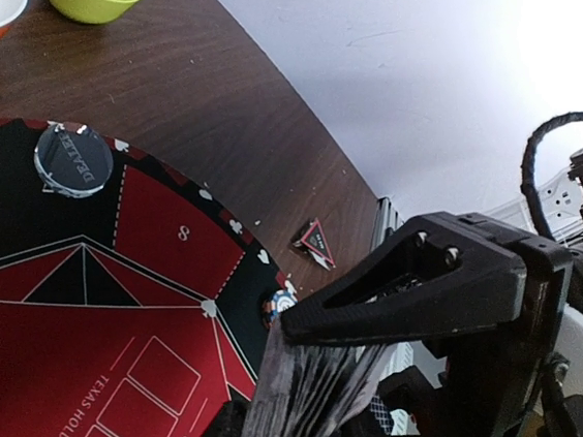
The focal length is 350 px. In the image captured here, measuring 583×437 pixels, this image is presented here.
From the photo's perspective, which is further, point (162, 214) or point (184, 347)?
point (162, 214)

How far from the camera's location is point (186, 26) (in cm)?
44.2

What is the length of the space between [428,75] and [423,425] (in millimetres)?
635

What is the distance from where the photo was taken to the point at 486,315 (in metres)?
0.093

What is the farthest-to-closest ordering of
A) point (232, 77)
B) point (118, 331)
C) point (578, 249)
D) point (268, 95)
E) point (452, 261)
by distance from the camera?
point (268, 95) > point (232, 77) > point (118, 331) > point (578, 249) > point (452, 261)

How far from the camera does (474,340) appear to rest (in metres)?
0.126

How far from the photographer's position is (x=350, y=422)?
78mm

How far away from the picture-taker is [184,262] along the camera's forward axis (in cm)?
26.2

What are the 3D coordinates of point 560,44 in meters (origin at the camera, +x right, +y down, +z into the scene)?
(0.518, -0.344, 0.478)

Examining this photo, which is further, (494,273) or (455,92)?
(455,92)

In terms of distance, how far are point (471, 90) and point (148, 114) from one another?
23.04 inches

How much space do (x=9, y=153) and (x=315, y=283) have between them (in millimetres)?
329

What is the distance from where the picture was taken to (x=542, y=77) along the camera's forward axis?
526mm

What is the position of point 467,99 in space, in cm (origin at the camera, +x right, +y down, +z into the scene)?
(34.6, -23.8, 60.1)

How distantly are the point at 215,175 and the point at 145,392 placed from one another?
0.725ft

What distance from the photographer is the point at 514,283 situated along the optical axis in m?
0.089

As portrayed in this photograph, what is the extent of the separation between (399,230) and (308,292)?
9.75 inches

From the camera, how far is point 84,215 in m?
0.211

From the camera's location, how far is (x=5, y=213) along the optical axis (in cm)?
16.5

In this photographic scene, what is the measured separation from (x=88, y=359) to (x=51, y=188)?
0.115 m

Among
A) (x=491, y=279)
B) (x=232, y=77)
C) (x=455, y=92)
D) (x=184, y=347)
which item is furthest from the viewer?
(x=455, y=92)

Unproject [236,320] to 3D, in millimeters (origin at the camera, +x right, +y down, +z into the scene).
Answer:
(-46, 84, 275)

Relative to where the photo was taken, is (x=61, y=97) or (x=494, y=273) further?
(x=61, y=97)
